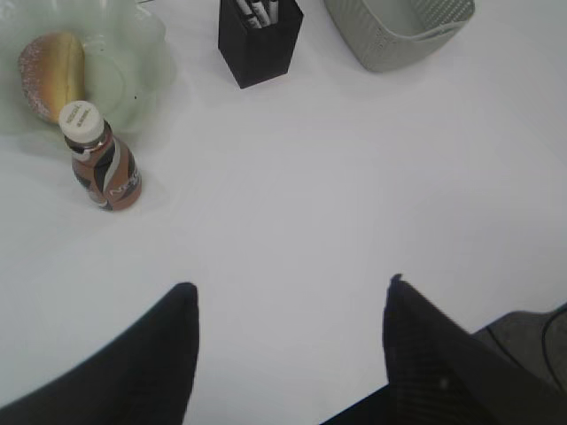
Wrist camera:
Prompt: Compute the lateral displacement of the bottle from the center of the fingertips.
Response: The left-right offset of the bottle with respect to the end effector is 16.7cm left.

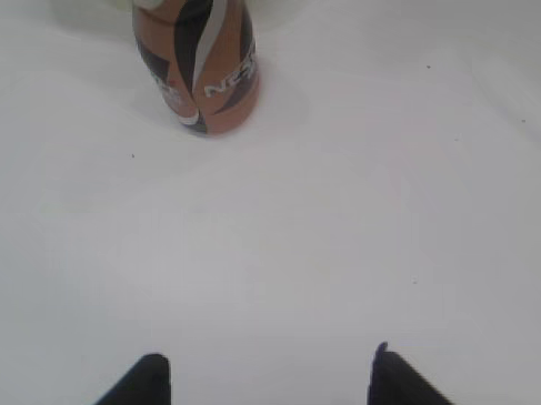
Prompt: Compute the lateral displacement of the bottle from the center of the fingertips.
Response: The left-right offset of the bottle with respect to the end effector is 3.1cm left.

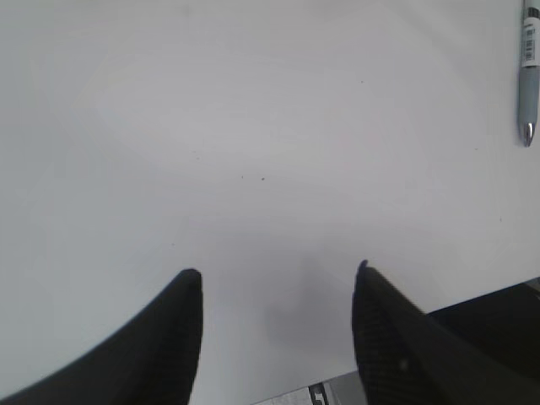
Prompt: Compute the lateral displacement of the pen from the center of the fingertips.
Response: The left-right offset of the pen with respect to the end effector is 17.8cm right.

